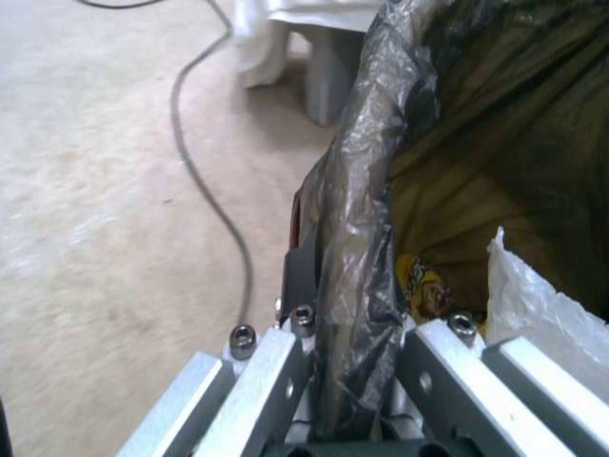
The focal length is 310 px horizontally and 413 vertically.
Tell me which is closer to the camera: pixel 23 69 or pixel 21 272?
pixel 21 272

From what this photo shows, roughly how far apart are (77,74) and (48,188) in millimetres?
258

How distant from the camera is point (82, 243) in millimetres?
466

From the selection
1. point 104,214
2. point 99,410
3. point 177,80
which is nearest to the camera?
point 99,410

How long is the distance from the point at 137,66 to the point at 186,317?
0.507 metres

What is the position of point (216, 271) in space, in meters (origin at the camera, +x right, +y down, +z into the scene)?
(-0.132, 0.046, 0.471)

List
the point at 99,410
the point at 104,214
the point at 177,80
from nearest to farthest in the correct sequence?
the point at 99,410 → the point at 104,214 → the point at 177,80

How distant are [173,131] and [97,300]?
0.292 m

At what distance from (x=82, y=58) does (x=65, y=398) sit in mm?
595

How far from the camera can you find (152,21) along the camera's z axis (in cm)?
81.8

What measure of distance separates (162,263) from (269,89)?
0.409 m

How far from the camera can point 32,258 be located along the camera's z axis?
0.445m

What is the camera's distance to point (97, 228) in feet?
1.586

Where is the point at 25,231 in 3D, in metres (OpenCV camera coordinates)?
(-0.421, 0.000, 0.463)

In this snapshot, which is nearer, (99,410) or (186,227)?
(99,410)

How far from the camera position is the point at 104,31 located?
76.7cm

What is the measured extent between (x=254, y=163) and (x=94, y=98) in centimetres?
35.2

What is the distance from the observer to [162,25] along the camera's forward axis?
2.672 ft

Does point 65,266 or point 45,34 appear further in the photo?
point 45,34

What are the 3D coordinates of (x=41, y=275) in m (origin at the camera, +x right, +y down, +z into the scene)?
(-0.371, 0.047, 0.434)

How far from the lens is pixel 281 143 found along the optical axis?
63.7 cm

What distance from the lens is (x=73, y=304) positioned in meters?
0.419

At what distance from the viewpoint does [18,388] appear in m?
0.361
